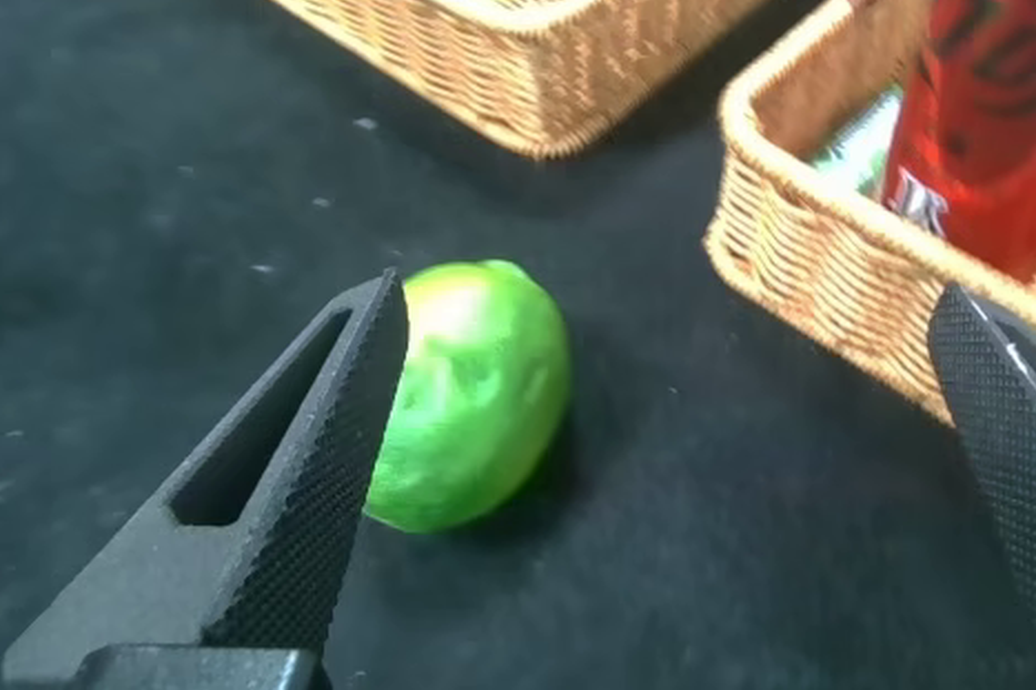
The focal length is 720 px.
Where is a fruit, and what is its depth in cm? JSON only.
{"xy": [466, 398], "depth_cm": 19.4}
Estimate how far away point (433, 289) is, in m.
0.208
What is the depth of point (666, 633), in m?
0.210
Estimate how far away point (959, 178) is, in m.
0.198
